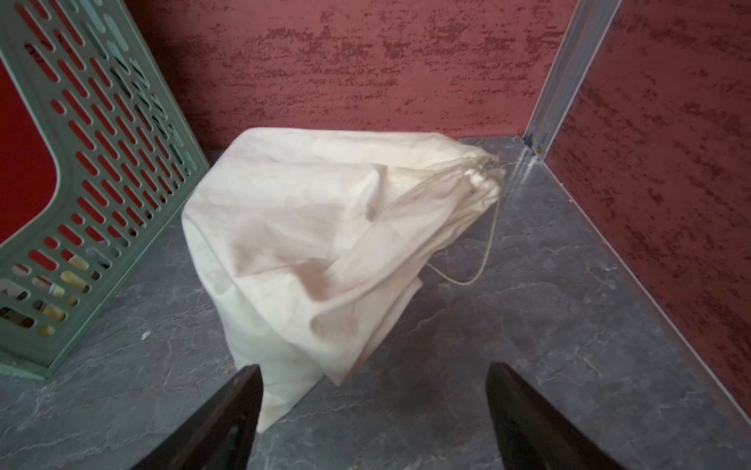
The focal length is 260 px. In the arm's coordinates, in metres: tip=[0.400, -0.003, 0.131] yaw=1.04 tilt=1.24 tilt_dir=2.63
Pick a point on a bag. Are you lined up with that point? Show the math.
Bag: at (319, 216)
Where the gripper would land if lowered straight down: (378, 440)
Error right in the picture ≈ -0.033 m
Error up in the picture ≈ 0.087 m
Picture right, in the arm's axes = (cos(yaw), sin(yaw)) = (cos(1.04), sin(1.04)) = (0.506, 0.862)
Picture up, in the arm's axes = (-sin(yaw), cos(yaw)) = (-0.862, 0.506)
Move = error right × picture right + error up × picture up = -0.033 × (0.506, 0.862) + 0.087 × (-0.862, 0.506) = (-0.092, 0.016) m
Goal = tip + move = (0.400, -0.003) + (-0.092, 0.016) = (0.308, 0.013) m
Length of the move = √((-0.092)² + 0.016²) = 0.093 m
Lined up (within 0.02 m)? 0.093 ≥ 0.02, so no
